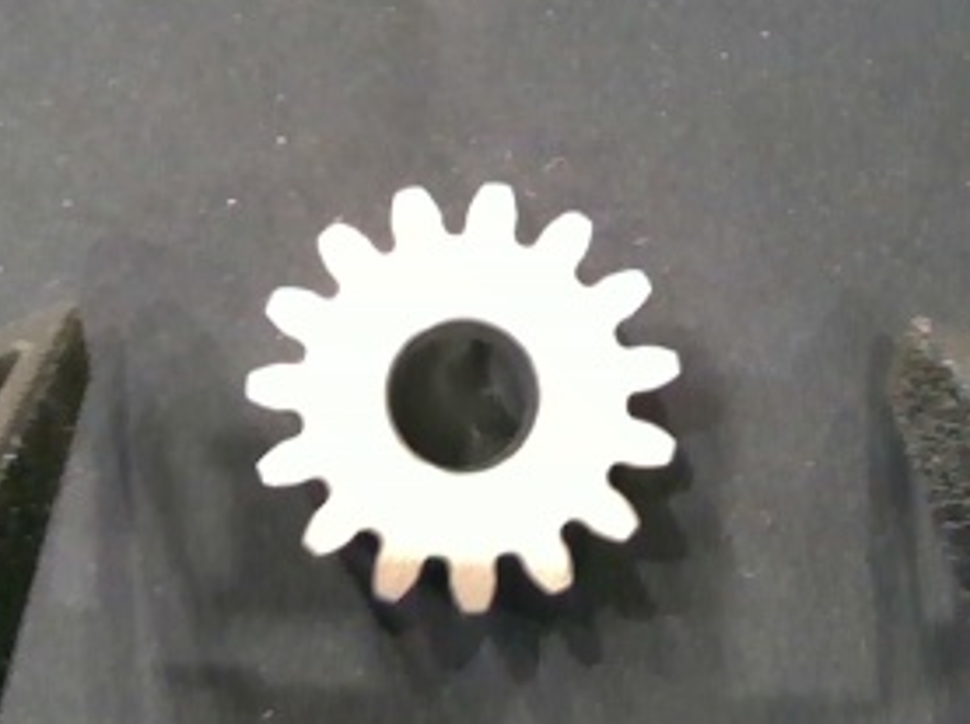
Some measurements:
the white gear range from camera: 110 millimetres
